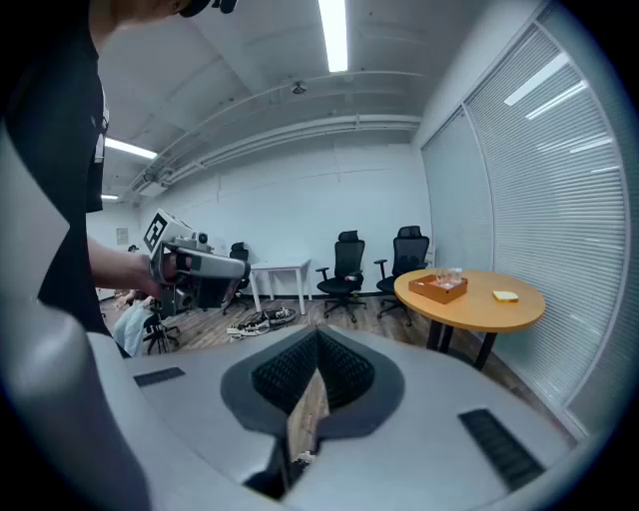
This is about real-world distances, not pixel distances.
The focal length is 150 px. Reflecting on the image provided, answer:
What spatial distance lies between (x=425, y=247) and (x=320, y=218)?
1.61 m

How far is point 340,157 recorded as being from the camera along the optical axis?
229.9cm

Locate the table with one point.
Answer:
(494, 311)

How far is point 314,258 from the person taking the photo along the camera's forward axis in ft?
8.27

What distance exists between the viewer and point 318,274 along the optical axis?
2539 millimetres

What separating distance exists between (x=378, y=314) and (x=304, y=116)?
330.4 centimetres

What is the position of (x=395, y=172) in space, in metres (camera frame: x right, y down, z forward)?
(1.244, -1.320, 2.183)

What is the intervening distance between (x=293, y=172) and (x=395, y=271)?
2.33 metres

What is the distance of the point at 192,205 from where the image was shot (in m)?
2.79

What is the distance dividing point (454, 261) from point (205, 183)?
470.4cm

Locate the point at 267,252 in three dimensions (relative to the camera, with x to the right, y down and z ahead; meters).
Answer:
(-0.968, 0.007, 2.627)

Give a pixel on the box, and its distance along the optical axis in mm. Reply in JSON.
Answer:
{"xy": [437, 287], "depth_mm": 641}

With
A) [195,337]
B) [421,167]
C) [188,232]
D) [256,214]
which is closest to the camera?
[188,232]

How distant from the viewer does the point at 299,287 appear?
2030 millimetres

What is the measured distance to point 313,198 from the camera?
2428mm

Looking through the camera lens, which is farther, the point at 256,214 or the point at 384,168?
the point at 256,214

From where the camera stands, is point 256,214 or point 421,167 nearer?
point 421,167

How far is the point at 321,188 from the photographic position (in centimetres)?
239.3

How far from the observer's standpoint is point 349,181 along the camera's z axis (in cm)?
231.8
